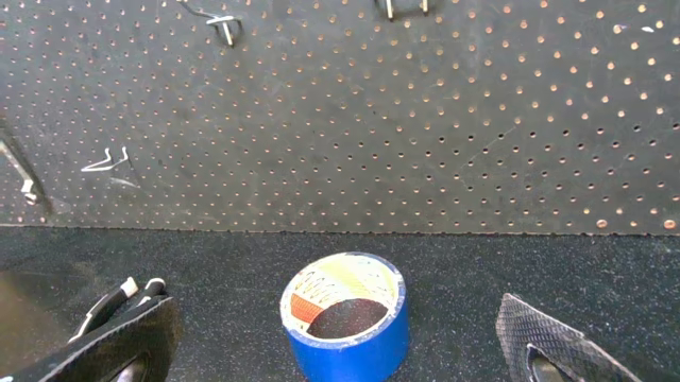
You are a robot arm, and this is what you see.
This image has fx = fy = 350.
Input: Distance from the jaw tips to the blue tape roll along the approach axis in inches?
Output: Roughly 2.9 inches
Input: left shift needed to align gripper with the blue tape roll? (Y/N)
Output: N
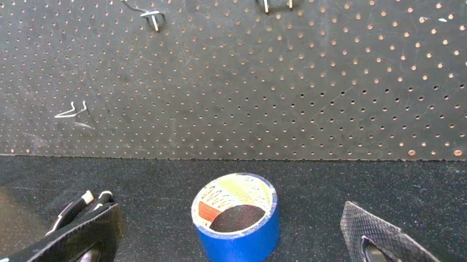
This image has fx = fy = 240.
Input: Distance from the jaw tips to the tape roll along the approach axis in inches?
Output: Roughly 2.9 inches
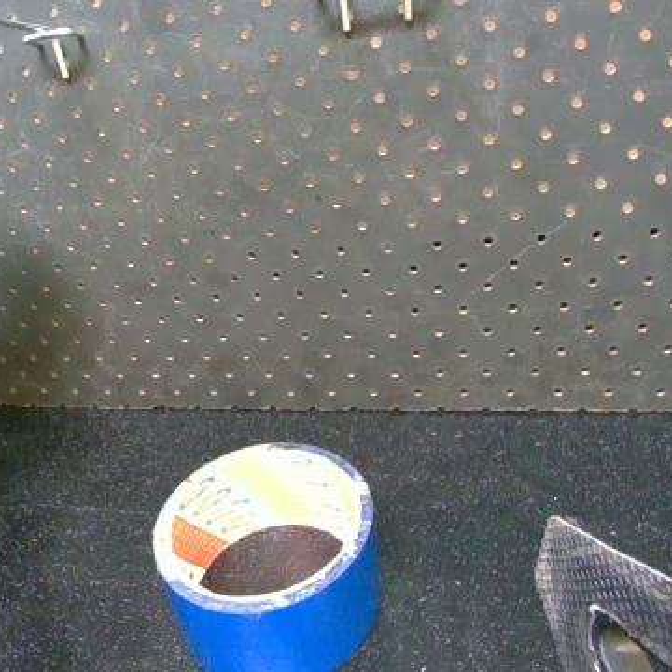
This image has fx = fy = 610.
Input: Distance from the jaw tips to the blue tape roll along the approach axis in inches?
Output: Roughly 2.8 inches
